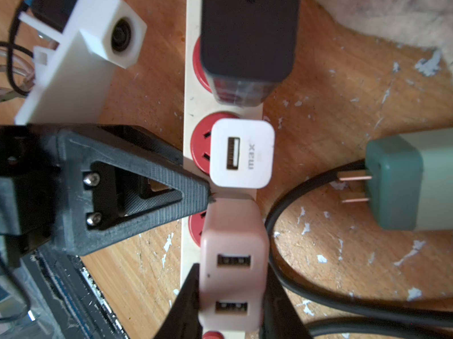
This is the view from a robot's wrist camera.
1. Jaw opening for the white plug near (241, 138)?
Around 2.7 cm across.
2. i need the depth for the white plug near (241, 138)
Roughly 8.0 cm from the viewpoint.
